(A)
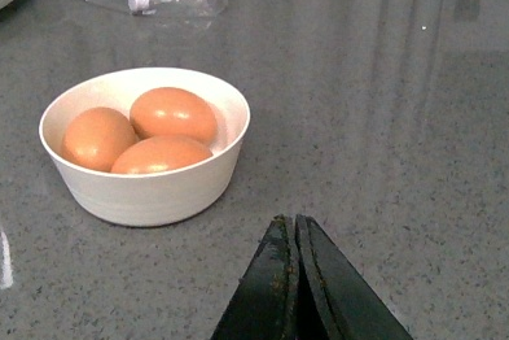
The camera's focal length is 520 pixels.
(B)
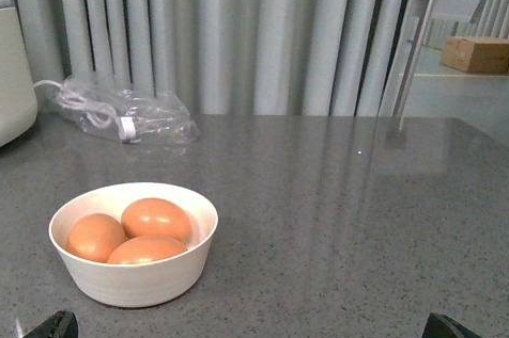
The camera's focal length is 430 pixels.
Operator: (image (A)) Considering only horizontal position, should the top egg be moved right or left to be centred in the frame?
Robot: right
